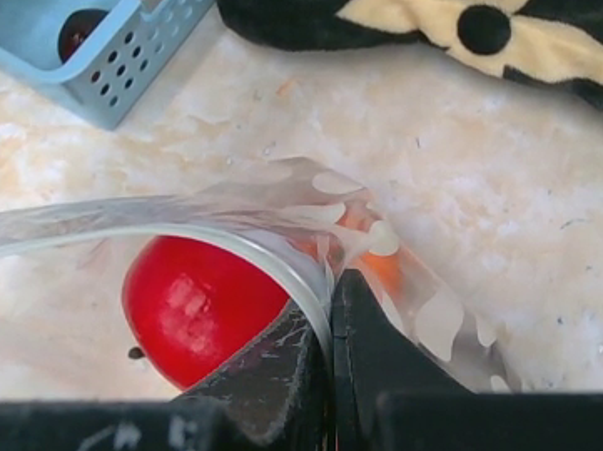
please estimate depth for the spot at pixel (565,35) Around 12.8 inches.
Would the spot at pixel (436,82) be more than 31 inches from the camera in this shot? No.
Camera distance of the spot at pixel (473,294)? Around 14.3 inches.
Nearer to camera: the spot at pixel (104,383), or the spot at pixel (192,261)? The spot at pixel (192,261).
